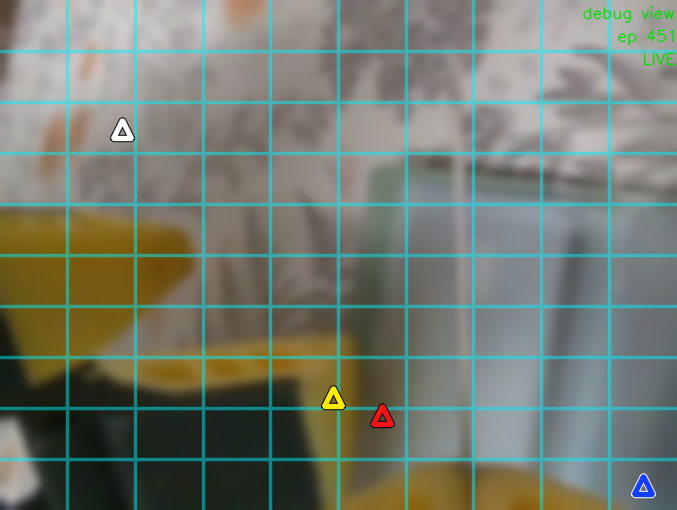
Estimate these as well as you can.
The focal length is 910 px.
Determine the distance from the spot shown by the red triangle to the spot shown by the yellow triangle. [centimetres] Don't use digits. Three centimetres.
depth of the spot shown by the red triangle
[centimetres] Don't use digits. Twenty-two centimetres.
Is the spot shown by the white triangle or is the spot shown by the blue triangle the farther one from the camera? The spot shown by the white triangle.
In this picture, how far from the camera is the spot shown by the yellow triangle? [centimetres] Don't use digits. Twenty centimetres.
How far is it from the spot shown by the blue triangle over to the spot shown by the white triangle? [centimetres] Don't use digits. Thirty-two centimetres.
